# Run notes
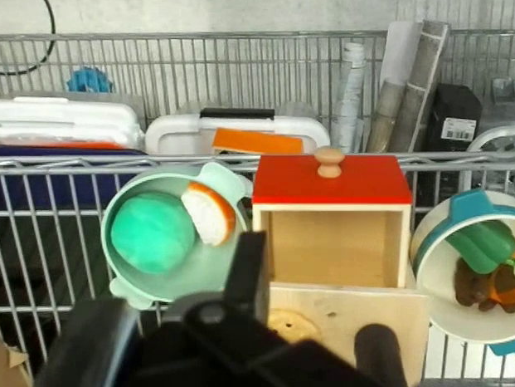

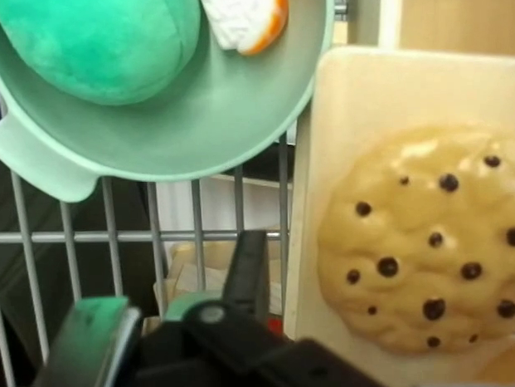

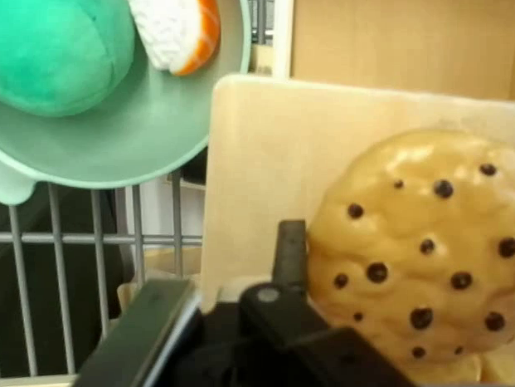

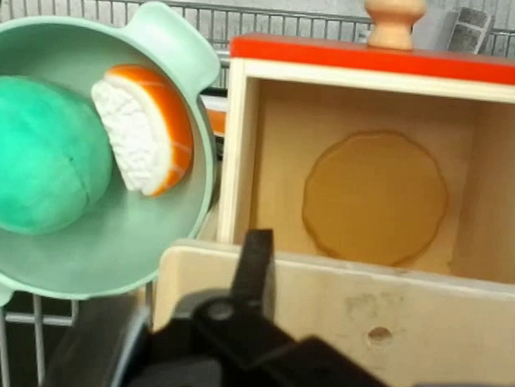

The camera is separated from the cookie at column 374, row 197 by 11 inches.
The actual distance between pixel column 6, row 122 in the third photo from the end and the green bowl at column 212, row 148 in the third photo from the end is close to 3 inches.
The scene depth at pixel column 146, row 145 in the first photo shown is 38 inches.
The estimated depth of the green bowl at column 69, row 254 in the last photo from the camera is 12 inches.
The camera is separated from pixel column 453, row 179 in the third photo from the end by 6 inches.
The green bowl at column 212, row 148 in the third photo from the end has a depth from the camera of 9 inches.
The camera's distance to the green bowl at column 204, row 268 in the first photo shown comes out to 22 inches.
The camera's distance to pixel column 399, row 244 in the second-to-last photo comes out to 6 inches.
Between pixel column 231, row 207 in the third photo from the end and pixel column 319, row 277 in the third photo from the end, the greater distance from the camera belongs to pixel column 231, row 207 in the third photo from the end.
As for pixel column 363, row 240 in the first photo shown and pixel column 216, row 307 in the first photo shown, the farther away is pixel column 363, row 240 in the first photo shown.
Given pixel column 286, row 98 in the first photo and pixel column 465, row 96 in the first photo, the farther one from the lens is pixel column 286, row 98 in the first photo.
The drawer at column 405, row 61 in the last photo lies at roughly 7 inches from the camera.
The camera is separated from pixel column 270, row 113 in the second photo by 9 inches.
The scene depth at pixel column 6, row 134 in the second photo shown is 9 inches.
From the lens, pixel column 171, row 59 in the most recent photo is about 9 inches away.
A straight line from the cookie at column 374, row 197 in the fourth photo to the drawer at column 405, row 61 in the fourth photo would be 4 inches long.
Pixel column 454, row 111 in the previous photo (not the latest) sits 7 inches from the camera.
